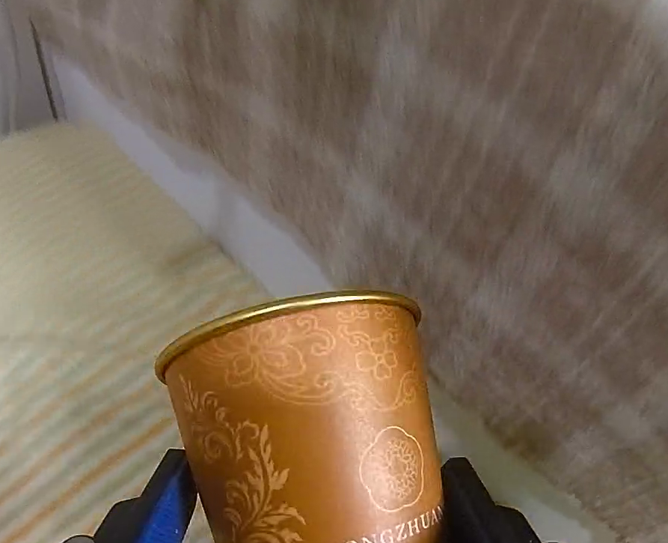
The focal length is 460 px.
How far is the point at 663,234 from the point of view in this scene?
79 millimetres

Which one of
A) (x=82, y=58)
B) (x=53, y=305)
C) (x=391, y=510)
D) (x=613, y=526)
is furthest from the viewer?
(x=82, y=58)

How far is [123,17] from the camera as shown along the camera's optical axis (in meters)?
0.174

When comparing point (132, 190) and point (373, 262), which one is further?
point (132, 190)

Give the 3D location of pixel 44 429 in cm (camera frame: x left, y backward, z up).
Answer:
(12.2, -15.7, -6.3)

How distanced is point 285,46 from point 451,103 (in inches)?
2.19

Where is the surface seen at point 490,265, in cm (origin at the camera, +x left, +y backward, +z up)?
(-4.2, -11.9, 0.2)

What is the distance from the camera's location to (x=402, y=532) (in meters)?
0.078

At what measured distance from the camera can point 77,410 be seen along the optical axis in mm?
165

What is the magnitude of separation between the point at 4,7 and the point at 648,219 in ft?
1.251

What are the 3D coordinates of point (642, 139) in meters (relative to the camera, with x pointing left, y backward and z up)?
(-0.061, -0.073, 0.028)

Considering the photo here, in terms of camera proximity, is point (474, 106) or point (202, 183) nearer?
point (474, 106)

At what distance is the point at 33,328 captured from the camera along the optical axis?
182mm

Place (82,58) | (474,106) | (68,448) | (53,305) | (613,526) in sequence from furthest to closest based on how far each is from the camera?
1. (82,58)
2. (53,305)
3. (68,448)
4. (613,526)
5. (474,106)

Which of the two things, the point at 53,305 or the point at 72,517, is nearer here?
the point at 72,517

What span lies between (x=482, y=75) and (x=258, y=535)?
10.6cm

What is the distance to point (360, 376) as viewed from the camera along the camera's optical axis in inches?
3.35

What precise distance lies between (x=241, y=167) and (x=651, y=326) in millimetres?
152

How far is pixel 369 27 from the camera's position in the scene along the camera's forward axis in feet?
0.342

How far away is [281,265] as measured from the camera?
0.198 metres

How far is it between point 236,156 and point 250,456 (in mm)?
130

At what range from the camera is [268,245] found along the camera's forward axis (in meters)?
0.197

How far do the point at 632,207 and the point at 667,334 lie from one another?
3.2cm
